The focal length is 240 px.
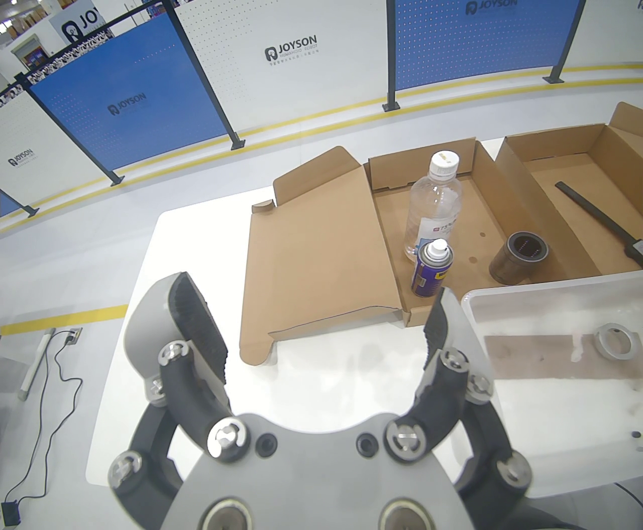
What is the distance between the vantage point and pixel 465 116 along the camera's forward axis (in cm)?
181.5

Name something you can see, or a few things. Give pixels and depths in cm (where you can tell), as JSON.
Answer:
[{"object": "spray can", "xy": [431, 266], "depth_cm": 30.5}, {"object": "bottle carton", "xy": [381, 170], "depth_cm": 47.6}, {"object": "clear bottle", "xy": [434, 205]}, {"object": "dark cylinder", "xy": [519, 255], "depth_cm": 30.9}]

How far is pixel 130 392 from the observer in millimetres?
409

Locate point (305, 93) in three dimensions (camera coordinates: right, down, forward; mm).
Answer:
(-98, -1591, 2043)

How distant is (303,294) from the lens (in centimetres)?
39.8

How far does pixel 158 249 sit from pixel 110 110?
8.163 feet

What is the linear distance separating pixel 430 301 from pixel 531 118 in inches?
89.79

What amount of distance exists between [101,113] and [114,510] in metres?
2.953

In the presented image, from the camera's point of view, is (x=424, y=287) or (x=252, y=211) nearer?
(x=424, y=287)

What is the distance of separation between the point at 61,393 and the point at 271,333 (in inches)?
75.52

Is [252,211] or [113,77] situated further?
[113,77]

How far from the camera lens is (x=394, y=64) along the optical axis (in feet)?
6.076

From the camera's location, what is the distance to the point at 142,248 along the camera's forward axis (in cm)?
186.1

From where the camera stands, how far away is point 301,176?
0.496 metres

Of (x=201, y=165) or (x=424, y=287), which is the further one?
(x=201, y=165)

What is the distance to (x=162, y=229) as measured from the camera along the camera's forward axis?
609mm

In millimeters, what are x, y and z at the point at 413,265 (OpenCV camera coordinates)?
(166, -17, 411)

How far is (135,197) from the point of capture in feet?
7.478
